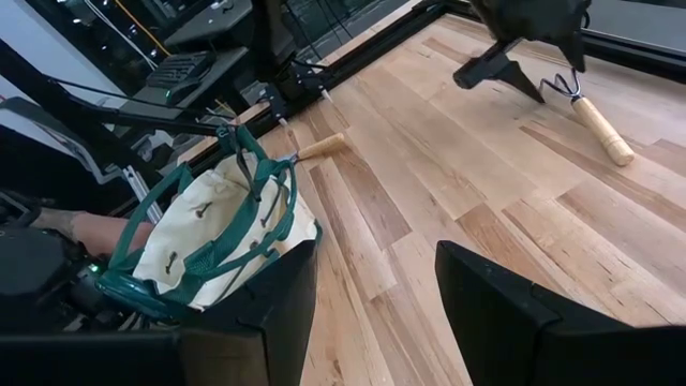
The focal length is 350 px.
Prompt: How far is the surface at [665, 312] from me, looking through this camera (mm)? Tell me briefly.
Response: Looks like 248 mm.

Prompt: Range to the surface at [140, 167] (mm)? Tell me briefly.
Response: Looks like 732 mm.

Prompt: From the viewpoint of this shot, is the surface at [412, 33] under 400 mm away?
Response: No.

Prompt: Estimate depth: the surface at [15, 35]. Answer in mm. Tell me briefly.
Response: About 2801 mm.

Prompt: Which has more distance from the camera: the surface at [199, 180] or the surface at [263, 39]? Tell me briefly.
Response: The surface at [263, 39] is the more distant one.

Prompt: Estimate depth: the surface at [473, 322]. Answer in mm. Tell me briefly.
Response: 81 mm or so.

